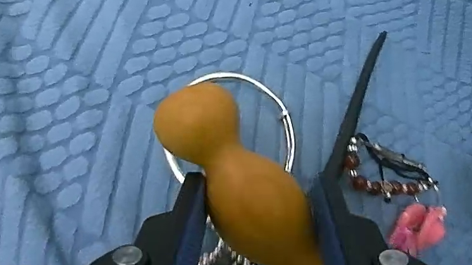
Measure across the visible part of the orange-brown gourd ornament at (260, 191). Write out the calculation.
Real span ≈ 2.7 cm
Edge pixels: (214, 226), (287, 172)
Span in pixels = sqrt((287 - 214)^2 + (226 - 172)^2) = 91 px
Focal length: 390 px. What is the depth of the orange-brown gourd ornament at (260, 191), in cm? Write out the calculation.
Depth = focal length * real span / span in pixels = 390 * 2.7 / 91 = 11.6 cm
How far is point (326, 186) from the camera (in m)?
0.111
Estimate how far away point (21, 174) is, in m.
0.135
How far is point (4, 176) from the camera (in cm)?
13.2
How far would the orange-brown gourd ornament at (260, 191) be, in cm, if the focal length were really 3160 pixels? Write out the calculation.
Depth = focal length * real span / span in pixels = 3160 * 2.7 / 91 = 93.8 cm
